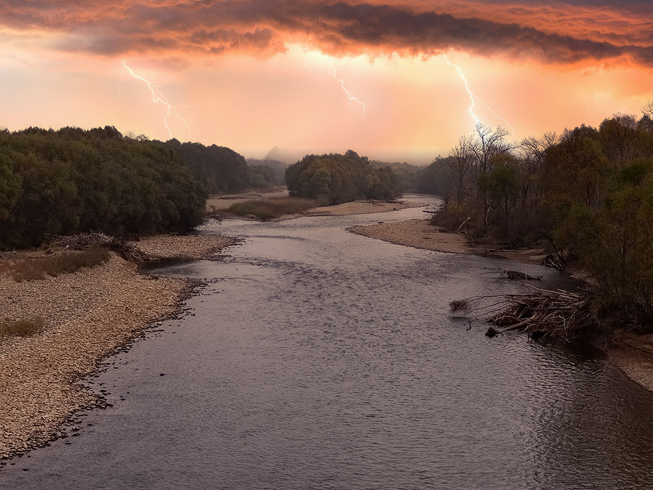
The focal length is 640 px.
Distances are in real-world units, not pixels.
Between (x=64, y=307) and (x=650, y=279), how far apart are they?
3709cm

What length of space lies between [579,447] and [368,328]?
18.4m

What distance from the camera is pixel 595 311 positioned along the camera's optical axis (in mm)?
38644

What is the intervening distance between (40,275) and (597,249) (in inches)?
1658

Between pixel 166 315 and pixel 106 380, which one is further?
pixel 166 315

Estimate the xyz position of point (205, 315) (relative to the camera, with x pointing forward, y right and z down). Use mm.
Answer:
(44108, -8066, 4759)

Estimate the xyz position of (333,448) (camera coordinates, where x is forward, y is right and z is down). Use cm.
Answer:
(2279, 30, 714)

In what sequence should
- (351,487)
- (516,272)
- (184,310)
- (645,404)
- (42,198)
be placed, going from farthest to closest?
(42,198), (516,272), (184,310), (645,404), (351,487)

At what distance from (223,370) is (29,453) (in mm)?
10760

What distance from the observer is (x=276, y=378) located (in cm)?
3049

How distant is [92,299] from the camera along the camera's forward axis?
4687 cm

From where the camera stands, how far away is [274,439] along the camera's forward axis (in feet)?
77.6

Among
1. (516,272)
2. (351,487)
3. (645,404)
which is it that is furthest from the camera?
(516,272)

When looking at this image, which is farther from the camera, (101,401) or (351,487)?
(101,401)

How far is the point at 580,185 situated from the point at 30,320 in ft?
179

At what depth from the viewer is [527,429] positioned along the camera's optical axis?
24279 millimetres

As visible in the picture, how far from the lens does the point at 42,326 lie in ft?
126

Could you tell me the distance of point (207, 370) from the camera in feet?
105

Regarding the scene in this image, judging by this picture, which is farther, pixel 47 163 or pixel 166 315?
pixel 47 163

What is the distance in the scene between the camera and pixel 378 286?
54602 mm

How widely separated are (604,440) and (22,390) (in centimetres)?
2319

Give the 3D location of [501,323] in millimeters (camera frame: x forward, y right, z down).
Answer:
(40721, 11367, 5082)

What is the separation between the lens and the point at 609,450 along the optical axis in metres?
22.3
